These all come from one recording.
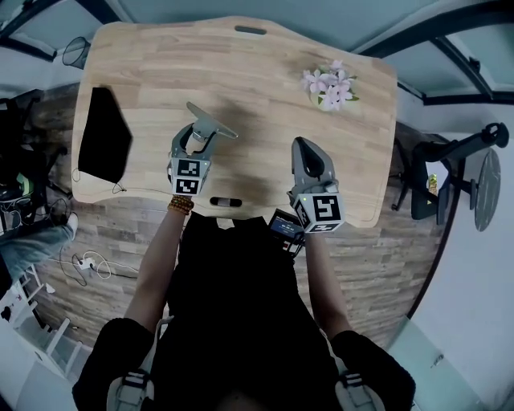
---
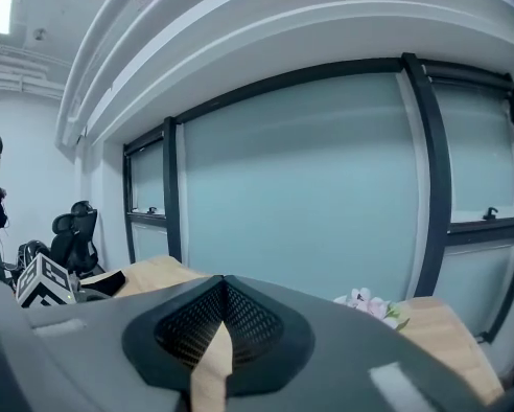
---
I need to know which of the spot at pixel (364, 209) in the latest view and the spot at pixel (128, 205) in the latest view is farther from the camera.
the spot at pixel (128, 205) in the latest view
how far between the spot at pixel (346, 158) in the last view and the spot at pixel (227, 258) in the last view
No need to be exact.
36 in
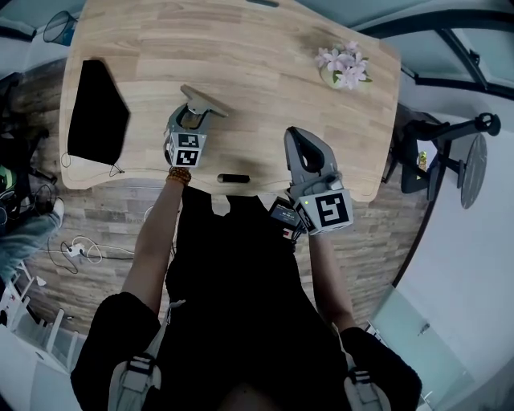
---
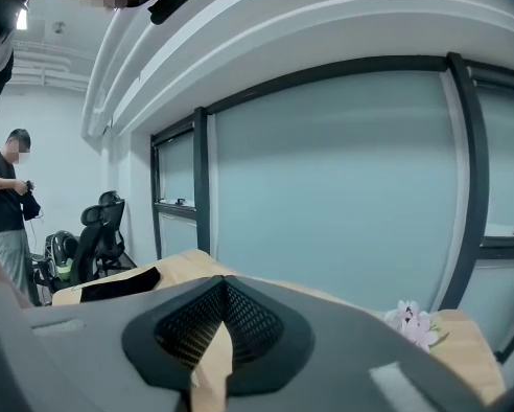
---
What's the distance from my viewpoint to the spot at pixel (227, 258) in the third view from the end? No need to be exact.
41 in
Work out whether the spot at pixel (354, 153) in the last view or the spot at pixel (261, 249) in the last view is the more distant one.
the spot at pixel (261, 249) in the last view
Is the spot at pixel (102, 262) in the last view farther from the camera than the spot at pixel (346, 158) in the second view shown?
yes
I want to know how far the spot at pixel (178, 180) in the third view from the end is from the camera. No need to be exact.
45 in
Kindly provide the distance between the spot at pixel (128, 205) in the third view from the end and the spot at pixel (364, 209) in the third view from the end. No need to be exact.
83 in
